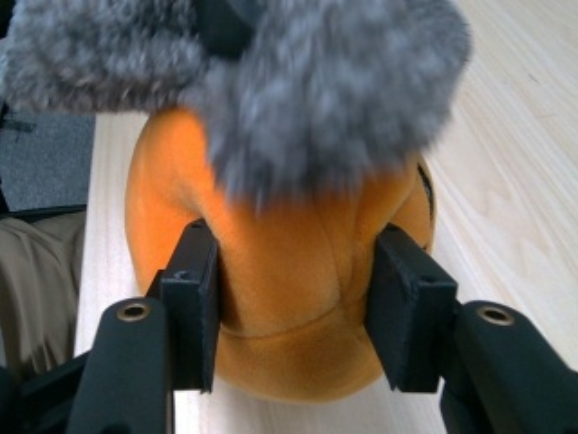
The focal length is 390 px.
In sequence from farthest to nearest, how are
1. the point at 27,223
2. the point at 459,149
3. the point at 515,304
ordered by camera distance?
the point at 27,223 → the point at 459,149 → the point at 515,304

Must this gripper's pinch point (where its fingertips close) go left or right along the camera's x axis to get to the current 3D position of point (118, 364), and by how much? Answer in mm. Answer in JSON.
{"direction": "left", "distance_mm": 22}

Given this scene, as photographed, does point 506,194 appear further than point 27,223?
No

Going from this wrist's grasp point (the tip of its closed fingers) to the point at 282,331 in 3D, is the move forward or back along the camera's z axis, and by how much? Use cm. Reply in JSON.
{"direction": "back", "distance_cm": 2.4}

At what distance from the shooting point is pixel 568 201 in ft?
0.86

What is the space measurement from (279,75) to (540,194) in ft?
0.83

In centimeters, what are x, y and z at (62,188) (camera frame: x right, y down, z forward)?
(-63.2, -7.8, 103.5)

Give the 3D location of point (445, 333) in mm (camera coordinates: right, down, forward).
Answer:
(29, 22, 76)

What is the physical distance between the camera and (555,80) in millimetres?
340

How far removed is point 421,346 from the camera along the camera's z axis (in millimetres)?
77

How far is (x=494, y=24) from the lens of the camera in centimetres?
38.5

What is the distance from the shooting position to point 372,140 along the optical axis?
0.07m

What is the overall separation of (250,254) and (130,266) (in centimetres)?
14.5

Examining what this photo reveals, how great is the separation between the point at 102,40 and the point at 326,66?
6.3 centimetres

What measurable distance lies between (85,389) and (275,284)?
0.04 m

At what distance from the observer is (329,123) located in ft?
0.22

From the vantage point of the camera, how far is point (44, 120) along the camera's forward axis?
46.17 inches

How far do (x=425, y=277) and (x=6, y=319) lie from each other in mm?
295

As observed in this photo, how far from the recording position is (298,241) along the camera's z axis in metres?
0.08

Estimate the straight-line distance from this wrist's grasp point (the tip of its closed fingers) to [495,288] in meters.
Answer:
0.16

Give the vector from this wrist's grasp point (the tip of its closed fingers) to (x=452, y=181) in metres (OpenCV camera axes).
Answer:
(0.107, -0.029, 0.151)

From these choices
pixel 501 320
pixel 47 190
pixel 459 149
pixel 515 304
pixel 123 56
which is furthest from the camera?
pixel 47 190

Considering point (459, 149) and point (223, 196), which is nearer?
point (223, 196)

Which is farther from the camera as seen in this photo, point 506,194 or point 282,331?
point 506,194

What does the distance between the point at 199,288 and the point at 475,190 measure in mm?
236

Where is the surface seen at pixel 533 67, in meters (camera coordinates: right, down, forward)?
(0.203, -0.125, 0.348)

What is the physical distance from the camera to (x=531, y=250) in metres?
0.24
